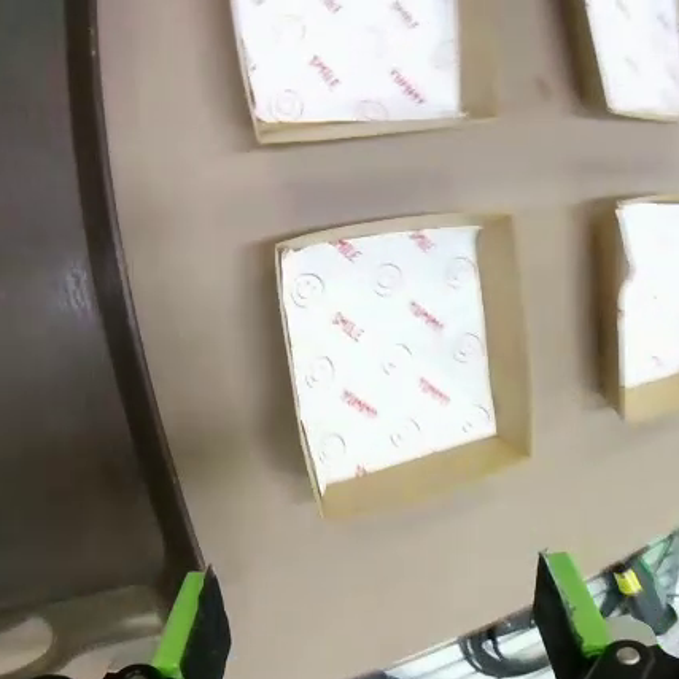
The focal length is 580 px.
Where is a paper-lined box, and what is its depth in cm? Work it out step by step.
Location: (395, 358)
Opposite edges: (388, 220), (431, 496)
Size in pixels = √((431 - 388)² + (496 - 220)²) = 279 px
Real size ≈ 15.4 cm
Distance from the camera = focal length · real size / size in pixels = 580 · 15.4 / 279 = 32.0 cm
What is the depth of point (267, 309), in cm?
28.7
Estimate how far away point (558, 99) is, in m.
0.325
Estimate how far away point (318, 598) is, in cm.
33.5
